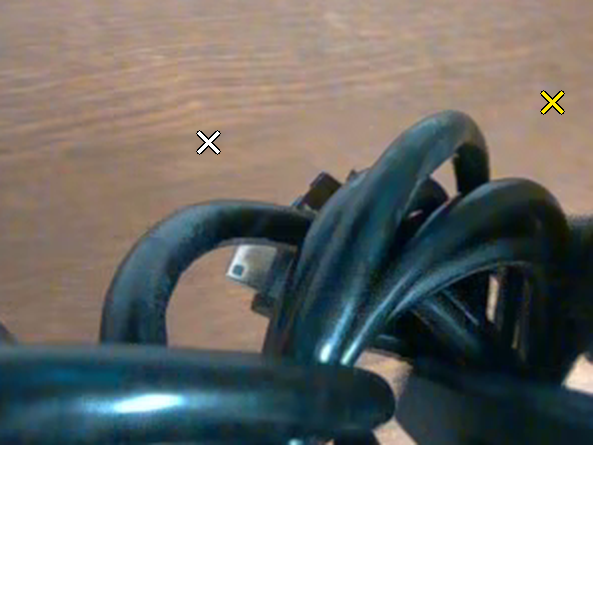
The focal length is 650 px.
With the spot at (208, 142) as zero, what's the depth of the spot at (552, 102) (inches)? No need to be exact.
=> 3in
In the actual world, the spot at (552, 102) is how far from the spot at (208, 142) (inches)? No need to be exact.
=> 9in
